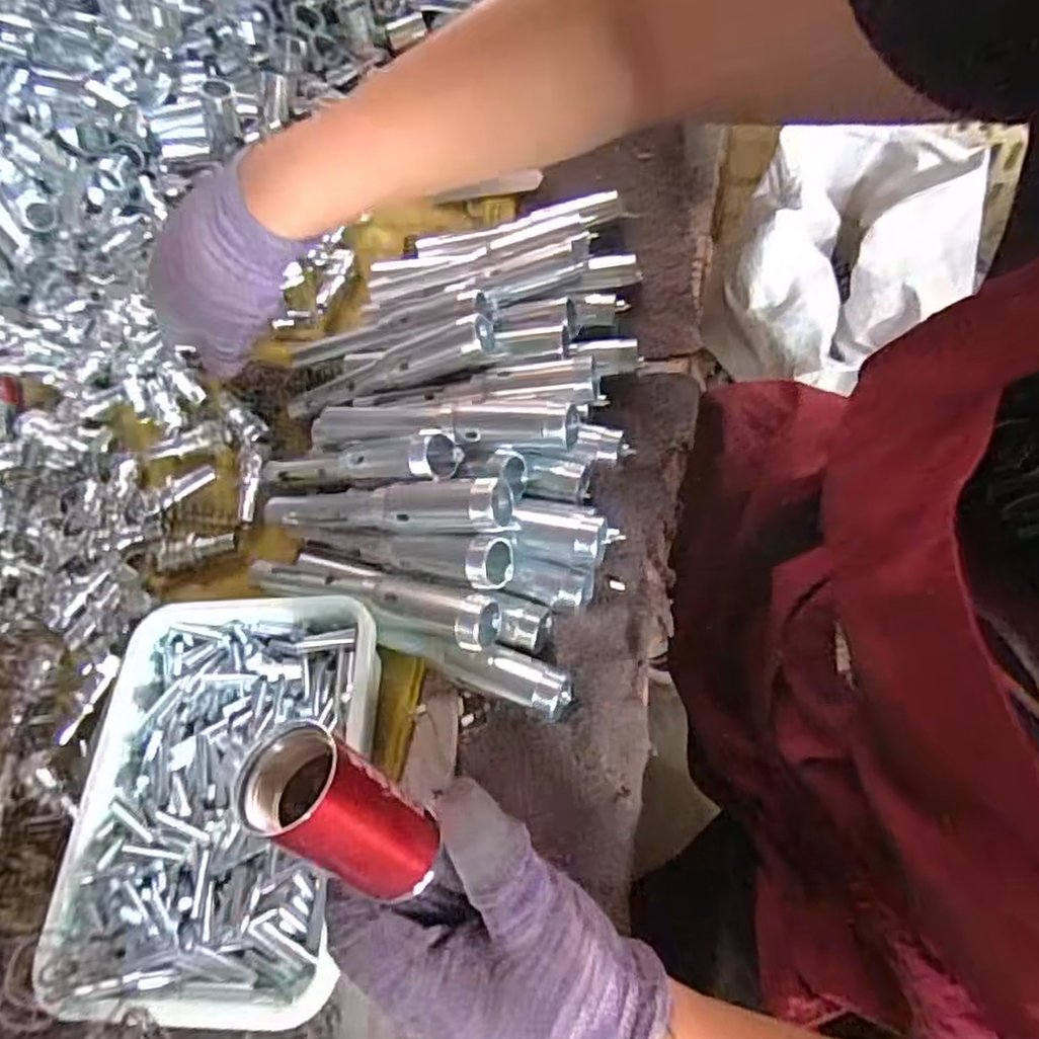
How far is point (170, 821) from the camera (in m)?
0.31
